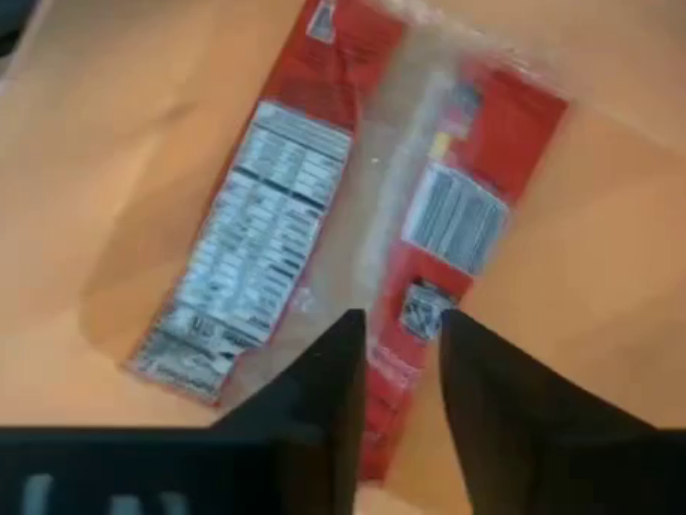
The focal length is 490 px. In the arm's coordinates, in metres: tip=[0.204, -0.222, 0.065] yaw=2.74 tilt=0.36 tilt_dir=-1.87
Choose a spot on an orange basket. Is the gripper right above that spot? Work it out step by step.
Orange basket: pixel (625, 276)
Spot straight below the gripper: (394, 296)
Error right in the image ≈ 0.088 m
Error up in the image ≈ 0.007 m
Image right, in the arm's axes = (cos(yaw), sin(yaw)) = (cos(2.74), sin(2.74)) = (-0.920, 0.391)
Image up, in the arm's axes = (-sin(yaw), cos(yaw)) = (-0.391, -0.920)
Move = error right × image right + error up × image up = 0.088 × (-0.920, 0.391) + 0.007 × (-0.391, -0.920) = (-0.084, 0.028) m
Target = tip + move = (0.204, -0.222) + (-0.084, 0.028) = (0.120, -0.194) m
Distance to move = √((-0.084)² + 0.028²) = 0.089 m
Lined up (within 0.02 m)? 0.089 ≥ 0.02, so no
